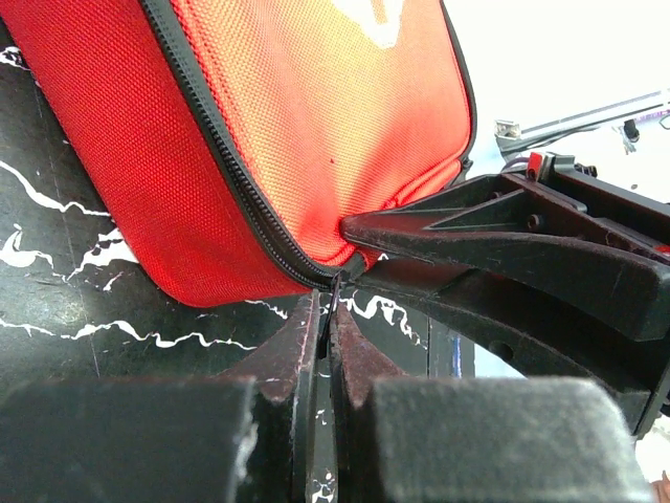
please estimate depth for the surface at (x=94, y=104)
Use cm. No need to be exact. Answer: The surface at (x=94, y=104) sits about 14 centimetres away.
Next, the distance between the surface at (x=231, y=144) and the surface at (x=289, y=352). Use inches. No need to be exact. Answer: 3 inches or so.
